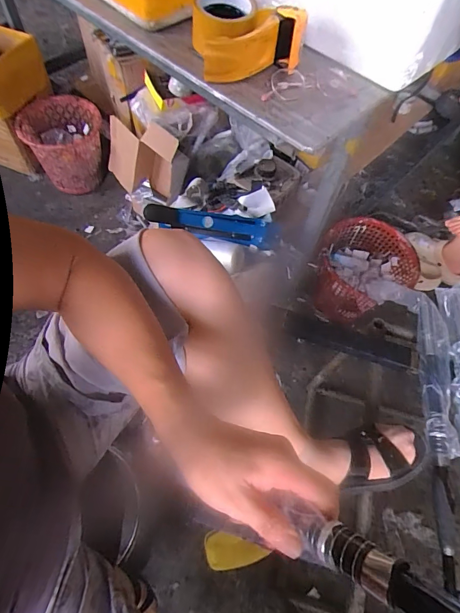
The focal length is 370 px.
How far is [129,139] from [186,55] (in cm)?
70.3

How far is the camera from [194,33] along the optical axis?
55.6 centimetres

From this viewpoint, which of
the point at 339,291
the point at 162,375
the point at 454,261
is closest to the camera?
the point at 162,375

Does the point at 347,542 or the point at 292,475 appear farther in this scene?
the point at 292,475

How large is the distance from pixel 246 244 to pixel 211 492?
2.202ft

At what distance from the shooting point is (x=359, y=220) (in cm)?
115.4

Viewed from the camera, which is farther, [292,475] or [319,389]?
[319,389]

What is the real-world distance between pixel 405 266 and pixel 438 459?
0.711 m

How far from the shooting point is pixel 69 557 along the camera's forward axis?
0.430 meters

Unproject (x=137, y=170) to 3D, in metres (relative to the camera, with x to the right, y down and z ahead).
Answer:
(-0.314, -0.458, 1.240)

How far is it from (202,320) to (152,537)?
0.818 metres

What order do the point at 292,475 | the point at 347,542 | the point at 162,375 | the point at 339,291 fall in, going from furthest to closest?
the point at 339,291
the point at 162,375
the point at 292,475
the point at 347,542

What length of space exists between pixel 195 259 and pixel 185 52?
371 millimetres

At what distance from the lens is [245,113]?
524 millimetres

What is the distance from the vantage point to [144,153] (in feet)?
3.875

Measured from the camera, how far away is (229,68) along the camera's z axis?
51.9 cm

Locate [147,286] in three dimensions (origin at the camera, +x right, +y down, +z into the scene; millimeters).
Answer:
(-89, -22, 398)

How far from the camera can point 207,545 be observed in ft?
2.531

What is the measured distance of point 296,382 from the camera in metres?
1.161

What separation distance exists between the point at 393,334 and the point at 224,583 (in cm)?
72.8

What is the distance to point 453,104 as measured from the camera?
1492mm

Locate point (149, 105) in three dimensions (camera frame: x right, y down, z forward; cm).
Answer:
(-26.2, -64.9, 118.7)

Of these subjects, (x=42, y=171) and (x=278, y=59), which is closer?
(x=278, y=59)
